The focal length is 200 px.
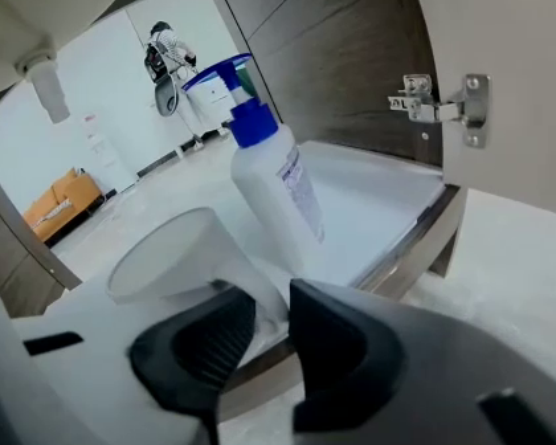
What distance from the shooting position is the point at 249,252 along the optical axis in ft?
0.761

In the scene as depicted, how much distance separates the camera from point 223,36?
220.3 centimetres

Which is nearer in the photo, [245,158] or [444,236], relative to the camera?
[245,158]

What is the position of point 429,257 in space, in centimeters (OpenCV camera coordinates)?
(16.5, 4.5, 19.5)

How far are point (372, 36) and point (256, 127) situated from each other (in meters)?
0.178

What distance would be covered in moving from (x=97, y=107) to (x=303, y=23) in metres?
3.269

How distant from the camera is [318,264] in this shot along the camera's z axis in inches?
7.01

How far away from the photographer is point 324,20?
0.168 metres

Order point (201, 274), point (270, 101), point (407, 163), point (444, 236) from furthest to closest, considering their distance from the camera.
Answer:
1. point (270, 101)
2. point (407, 163)
3. point (444, 236)
4. point (201, 274)

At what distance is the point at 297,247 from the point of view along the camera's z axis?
15.5cm

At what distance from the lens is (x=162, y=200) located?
1.257 m

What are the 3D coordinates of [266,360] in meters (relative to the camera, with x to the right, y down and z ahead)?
(-0.008, 0.108, 0.146)

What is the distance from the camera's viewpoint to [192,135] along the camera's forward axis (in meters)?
2.368

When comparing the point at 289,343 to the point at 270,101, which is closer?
the point at 289,343

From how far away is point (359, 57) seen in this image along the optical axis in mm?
176

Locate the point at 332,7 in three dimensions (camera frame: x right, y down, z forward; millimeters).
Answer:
(68, -241, 145)

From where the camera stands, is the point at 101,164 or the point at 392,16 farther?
the point at 101,164

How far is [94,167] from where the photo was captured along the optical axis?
7.252 ft

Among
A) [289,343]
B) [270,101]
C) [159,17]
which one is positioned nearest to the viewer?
[289,343]

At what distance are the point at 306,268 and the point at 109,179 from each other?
11.185ft

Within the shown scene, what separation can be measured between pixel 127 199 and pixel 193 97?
1.458 metres

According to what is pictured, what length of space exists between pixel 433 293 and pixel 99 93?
11.712 ft

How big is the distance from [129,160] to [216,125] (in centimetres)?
143.7
